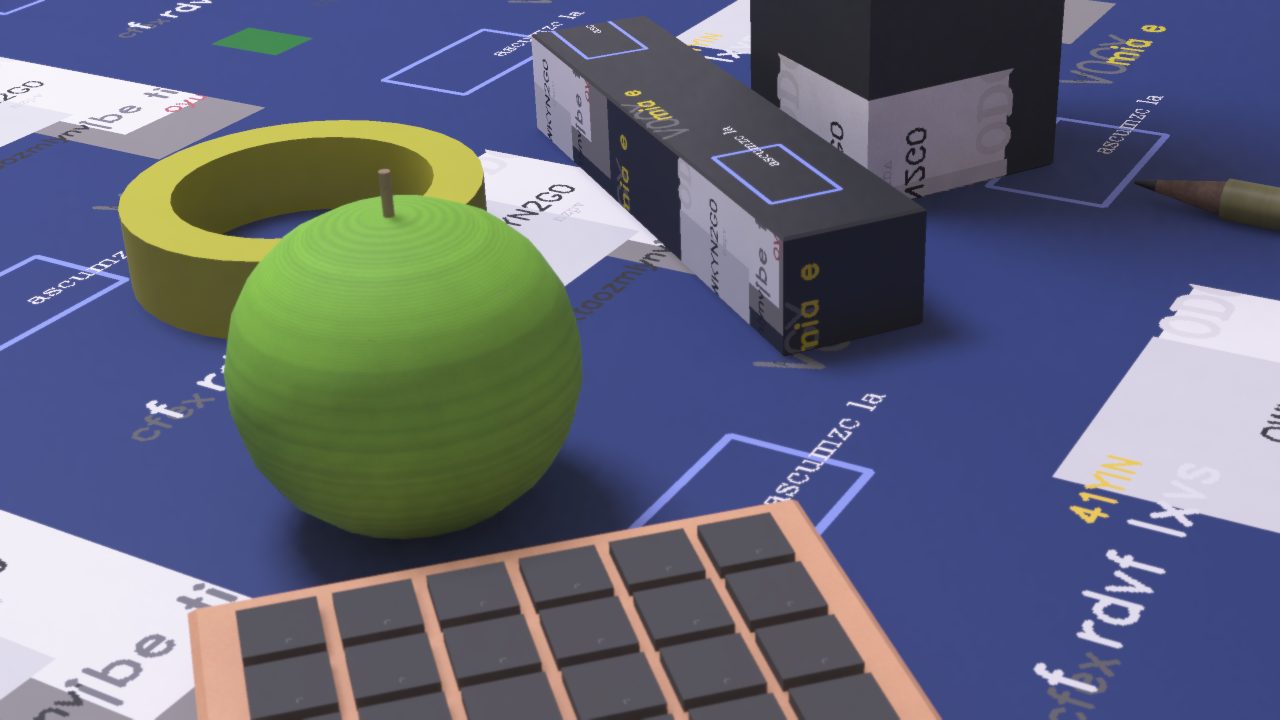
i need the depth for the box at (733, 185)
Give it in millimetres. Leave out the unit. 500
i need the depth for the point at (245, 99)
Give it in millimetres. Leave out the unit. 676
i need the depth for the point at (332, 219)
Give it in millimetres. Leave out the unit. 398
